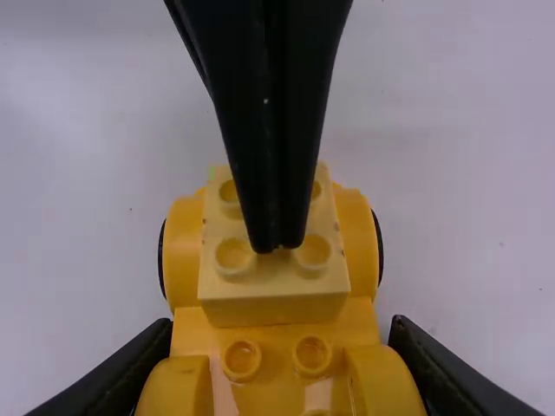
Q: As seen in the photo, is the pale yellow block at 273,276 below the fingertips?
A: no
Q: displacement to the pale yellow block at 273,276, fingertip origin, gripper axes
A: 0.1 inches to the left, 1.2 inches up, 0.5 inches back
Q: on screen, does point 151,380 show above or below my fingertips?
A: below
